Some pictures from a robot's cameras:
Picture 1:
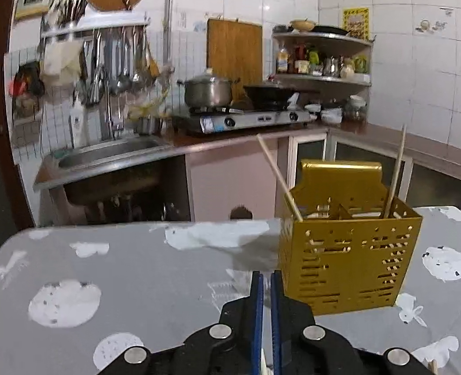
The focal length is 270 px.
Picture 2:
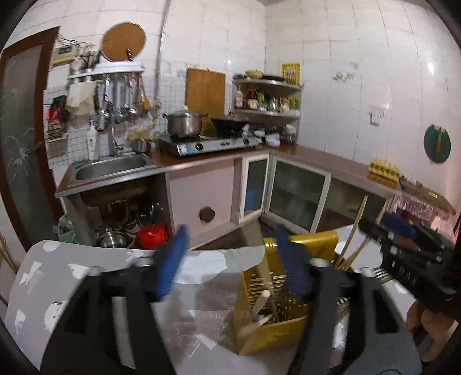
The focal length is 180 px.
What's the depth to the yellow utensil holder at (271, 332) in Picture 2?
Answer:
~12.6 centimetres
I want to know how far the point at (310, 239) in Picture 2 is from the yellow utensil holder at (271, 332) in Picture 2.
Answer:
~11.6 centimetres
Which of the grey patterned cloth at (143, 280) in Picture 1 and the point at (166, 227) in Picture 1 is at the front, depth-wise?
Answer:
The grey patterned cloth at (143, 280) in Picture 1
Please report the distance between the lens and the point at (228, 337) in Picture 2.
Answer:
~19.4 centimetres
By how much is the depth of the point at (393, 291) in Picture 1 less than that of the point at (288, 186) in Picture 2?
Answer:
118.7 centimetres
